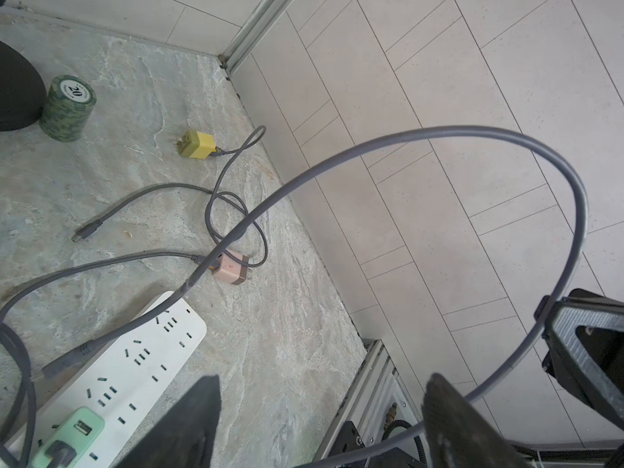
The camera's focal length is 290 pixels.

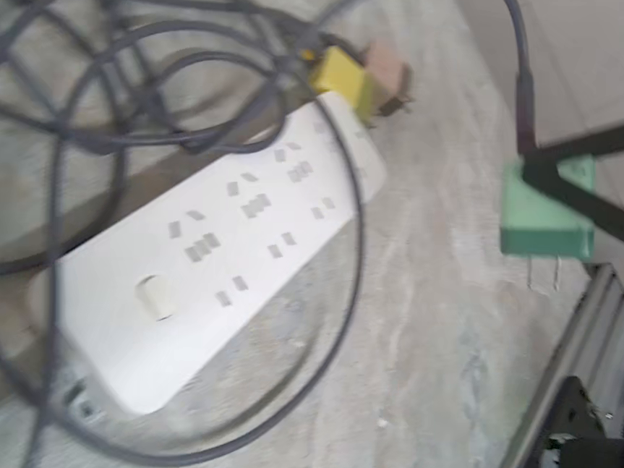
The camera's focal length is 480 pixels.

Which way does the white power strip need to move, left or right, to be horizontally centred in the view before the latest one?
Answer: right
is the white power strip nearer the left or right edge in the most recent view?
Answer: left
